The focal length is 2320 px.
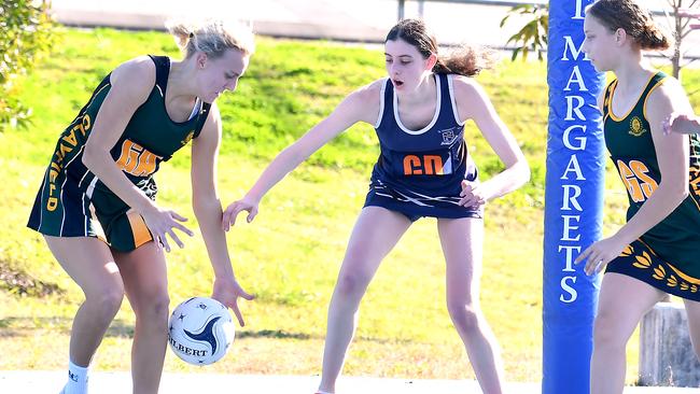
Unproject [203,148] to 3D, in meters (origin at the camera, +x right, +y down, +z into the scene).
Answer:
(-0.67, -0.22, 10.62)

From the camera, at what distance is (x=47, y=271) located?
2061 cm

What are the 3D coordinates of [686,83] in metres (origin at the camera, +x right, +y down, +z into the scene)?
(4.40, -1.49, 30.41)

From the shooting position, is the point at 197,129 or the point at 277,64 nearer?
the point at 197,129

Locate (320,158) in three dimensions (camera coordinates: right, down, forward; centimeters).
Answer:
(-34, -44, 2664)

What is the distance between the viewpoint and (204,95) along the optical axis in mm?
9984

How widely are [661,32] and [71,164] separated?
2.72 meters

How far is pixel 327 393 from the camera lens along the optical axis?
11.5m

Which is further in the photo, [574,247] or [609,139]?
[574,247]

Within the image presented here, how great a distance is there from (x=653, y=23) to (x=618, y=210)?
16358mm

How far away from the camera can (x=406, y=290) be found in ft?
70.9

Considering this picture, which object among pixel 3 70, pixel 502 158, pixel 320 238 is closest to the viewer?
pixel 502 158

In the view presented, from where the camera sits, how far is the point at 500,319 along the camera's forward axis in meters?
20.9

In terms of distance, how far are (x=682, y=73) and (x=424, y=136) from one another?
20612mm

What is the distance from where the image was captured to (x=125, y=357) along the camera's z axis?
16641mm

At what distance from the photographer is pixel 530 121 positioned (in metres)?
29.0

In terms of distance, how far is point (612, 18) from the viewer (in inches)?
373

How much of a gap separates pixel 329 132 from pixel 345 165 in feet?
49.7

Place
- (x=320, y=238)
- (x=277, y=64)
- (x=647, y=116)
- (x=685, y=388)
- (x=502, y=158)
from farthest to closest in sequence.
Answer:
(x=277, y=64), (x=320, y=238), (x=685, y=388), (x=502, y=158), (x=647, y=116)

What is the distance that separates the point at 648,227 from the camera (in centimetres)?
914

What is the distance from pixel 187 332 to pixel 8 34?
8172 millimetres

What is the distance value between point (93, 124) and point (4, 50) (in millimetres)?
8227

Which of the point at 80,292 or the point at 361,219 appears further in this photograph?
the point at 80,292
